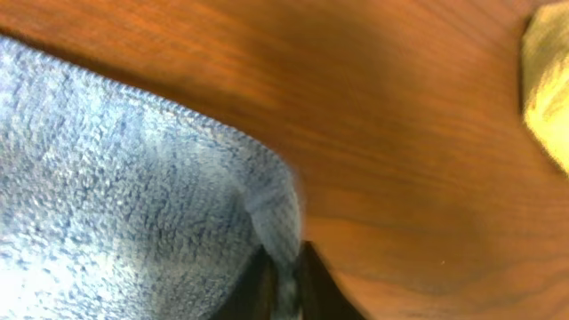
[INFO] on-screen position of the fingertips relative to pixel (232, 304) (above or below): above
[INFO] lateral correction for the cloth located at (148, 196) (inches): left 2.1
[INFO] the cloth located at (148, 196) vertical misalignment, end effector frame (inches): up 0.4
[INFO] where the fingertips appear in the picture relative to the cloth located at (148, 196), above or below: below
